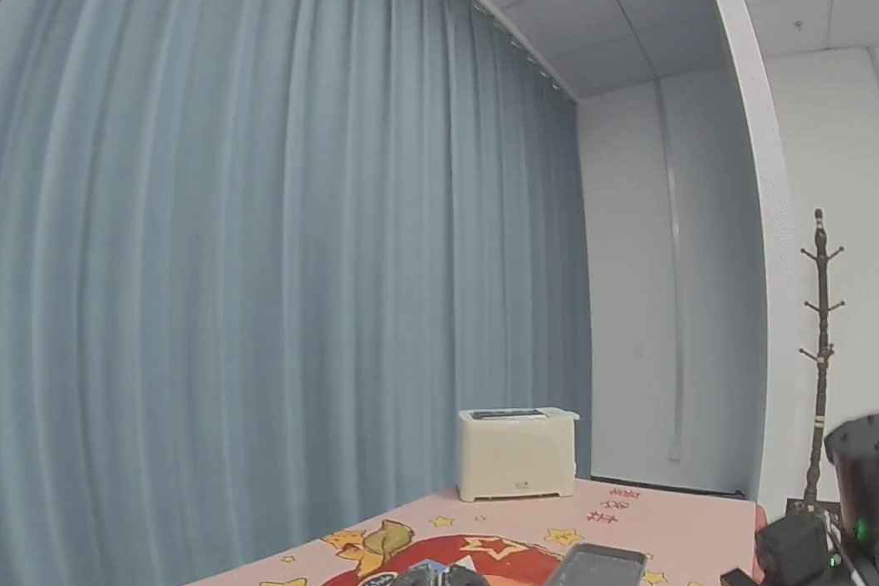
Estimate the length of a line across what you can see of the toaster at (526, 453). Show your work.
Real size ~ 22.0 cm
Opposite edges: (459, 455), (574, 452)
Size in the image = sqrt((574 - 459)**2 + (455 - 452)**2) = 115 px
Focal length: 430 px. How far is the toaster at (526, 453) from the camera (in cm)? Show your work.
Depth = focal length * real size / size in the image = 430 * 22.0 / 115 = 82.3 cm
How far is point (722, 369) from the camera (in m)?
2.343
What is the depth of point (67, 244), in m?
0.722
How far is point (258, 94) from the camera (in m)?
1.052
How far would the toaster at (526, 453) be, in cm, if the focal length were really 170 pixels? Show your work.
Depth = focal length * real size / size in the image = 170 * 22.0 / 115 = 32.5 cm
